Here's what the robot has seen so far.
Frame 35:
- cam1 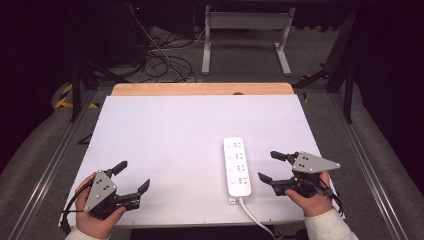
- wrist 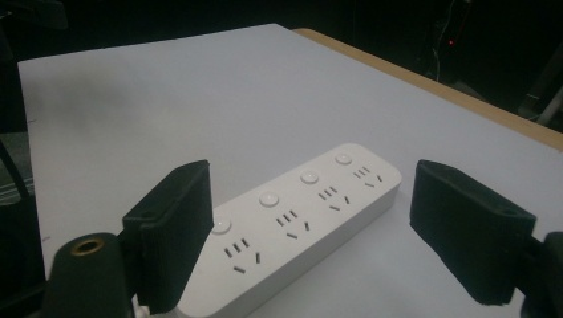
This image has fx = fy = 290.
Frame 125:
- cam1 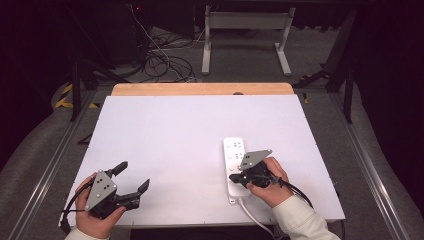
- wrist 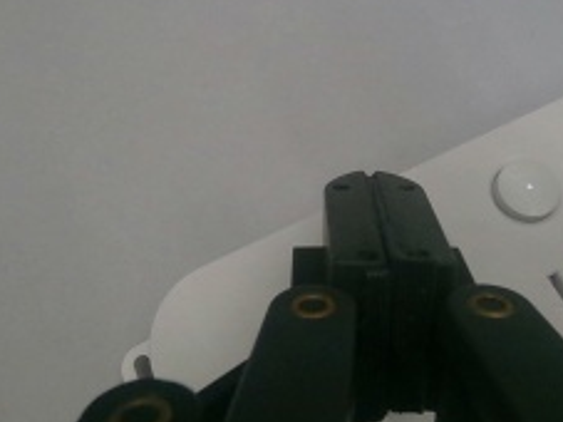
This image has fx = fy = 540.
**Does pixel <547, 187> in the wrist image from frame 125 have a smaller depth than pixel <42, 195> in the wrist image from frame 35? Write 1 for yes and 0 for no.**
1

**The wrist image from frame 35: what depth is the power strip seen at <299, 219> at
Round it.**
21 cm

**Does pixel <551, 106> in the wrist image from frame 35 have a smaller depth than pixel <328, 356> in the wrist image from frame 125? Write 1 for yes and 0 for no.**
0

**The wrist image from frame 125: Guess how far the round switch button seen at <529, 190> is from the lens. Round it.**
11 cm

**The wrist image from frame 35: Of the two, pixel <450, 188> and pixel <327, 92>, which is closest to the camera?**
pixel <450, 188>

